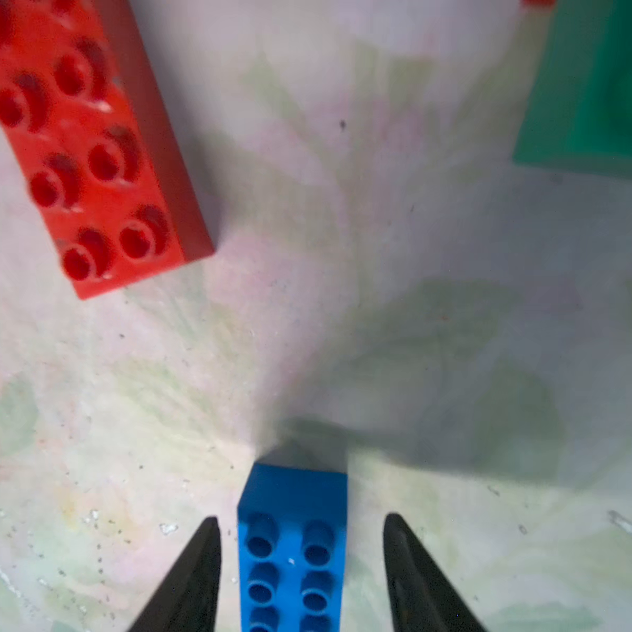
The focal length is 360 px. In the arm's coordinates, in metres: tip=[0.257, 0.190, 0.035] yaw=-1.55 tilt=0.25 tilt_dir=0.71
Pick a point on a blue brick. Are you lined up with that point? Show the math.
Blue brick: pixel (292, 547)
Going straight down, the gripper lands at: (297, 521)
Gap right in the image ≈ -0.001 m
Gap up in the image ≈ -0.008 m
Image right, in the arm's axes = (cos(yaw), sin(yaw)) = (cos(-1.55), sin(-1.55)) = (0.021, -1.000)
Image up, in the arm's axes = (-sin(yaw), cos(yaw)) = (1.000, 0.021)
Move = gap right × image right + gap up × image up = -0.001 × (0.021, -1.000) + (-0.008) × (1.000, 0.021) = (-0.008, 0.001) m
New position = tip + move = (0.257, 0.190) + (-0.008, 0.001) = (0.249, 0.191) m
Distance to move = √((-0.008)² + 0.001²) = 0.008 m
Lined up (within 0.02 m)? 0.008 < 0.02, so yes
